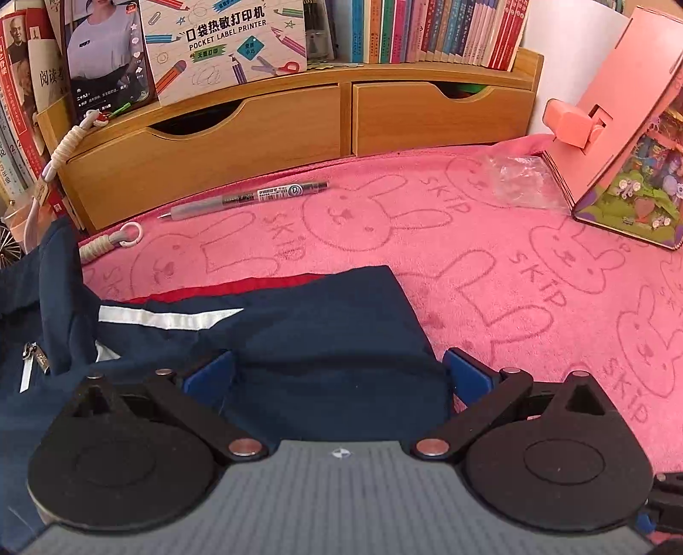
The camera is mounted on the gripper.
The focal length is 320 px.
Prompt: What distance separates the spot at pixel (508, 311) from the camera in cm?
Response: 17.1

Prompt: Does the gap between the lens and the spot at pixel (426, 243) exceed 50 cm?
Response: no

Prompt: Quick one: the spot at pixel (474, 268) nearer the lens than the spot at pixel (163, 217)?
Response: yes

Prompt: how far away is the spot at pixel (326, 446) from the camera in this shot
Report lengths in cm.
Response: 6.1

